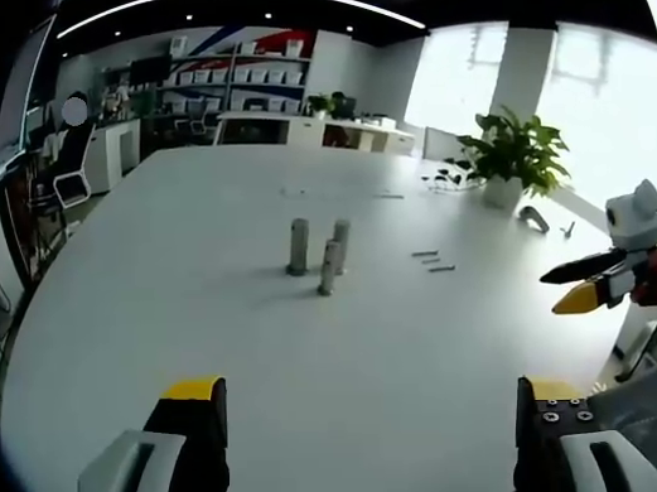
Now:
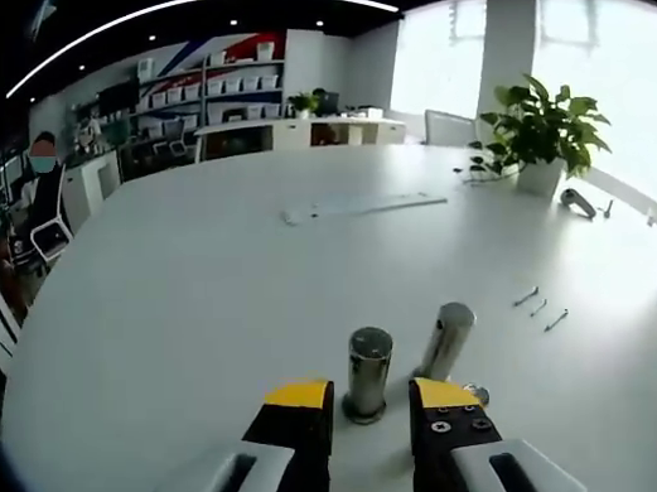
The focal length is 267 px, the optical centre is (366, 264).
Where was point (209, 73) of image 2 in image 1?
[238, 61]
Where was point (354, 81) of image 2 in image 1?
[375, 89]
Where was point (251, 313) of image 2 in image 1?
[253, 230]
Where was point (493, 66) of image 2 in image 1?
[504, 93]
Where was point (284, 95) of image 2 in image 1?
[305, 93]
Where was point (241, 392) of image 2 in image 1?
[239, 258]
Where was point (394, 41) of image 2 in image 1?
[417, 56]
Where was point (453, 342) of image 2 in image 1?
[340, 236]
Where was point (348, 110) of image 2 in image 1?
[363, 116]
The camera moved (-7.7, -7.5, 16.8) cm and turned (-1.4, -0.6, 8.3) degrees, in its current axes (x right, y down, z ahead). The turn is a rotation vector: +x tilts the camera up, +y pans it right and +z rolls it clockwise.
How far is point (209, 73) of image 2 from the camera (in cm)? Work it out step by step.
Match in image 1: (238, 61)
Lens distortion: too large to triangulate
Depth by eye ≈ 331.1 cm
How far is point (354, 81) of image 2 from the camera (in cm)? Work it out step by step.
Match in image 1: (375, 89)
Lens distortion: too large to triangulate
Depth by eye ≈ 427.9 cm
